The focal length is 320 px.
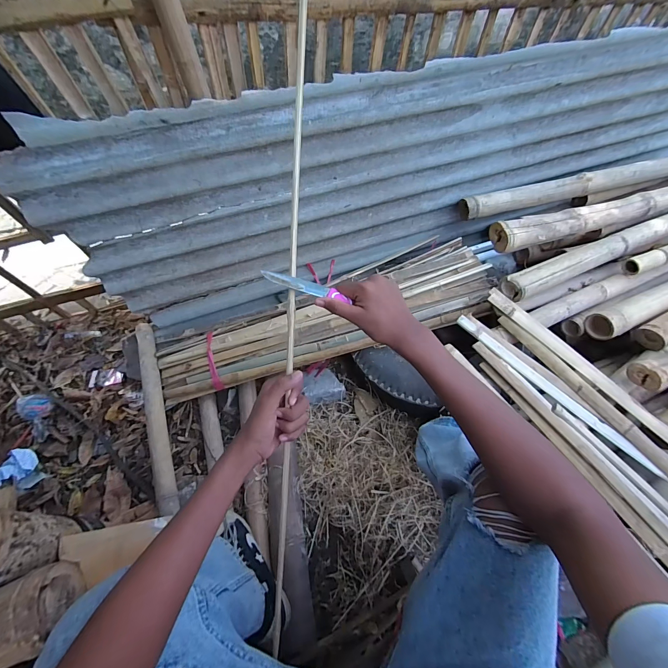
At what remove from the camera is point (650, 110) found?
0.981 metres

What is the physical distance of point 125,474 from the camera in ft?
2.921

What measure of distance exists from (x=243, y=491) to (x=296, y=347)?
390 millimetres

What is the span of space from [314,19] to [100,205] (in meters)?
0.668

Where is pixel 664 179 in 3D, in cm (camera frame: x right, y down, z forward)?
(126.1, -59.4, 115.4)

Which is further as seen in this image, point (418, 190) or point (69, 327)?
point (69, 327)

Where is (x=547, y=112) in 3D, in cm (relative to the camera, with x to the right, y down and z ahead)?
(61.5, -64.2, 87.0)

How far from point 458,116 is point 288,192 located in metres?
0.497

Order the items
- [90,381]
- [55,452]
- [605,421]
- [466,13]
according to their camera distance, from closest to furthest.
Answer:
[605,421], [466,13], [55,452], [90,381]

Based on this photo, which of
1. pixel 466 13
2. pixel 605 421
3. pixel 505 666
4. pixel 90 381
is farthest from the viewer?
pixel 90 381

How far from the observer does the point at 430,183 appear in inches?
37.08

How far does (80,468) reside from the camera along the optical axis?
92.9 centimetres

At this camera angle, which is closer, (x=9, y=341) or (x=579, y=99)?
(x=579, y=99)

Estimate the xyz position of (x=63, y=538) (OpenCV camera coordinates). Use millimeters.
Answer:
(-371, 279, 462)

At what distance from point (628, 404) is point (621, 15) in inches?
45.40

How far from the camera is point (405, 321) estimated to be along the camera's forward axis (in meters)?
0.410

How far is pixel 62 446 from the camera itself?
3.107ft

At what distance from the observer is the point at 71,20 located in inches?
24.01

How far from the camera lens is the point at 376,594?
0.736m

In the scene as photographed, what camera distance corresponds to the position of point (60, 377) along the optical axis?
1050mm

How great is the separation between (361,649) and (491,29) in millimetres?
1565

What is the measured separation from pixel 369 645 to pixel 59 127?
1208 millimetres

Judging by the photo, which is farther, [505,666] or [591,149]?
[591,149]
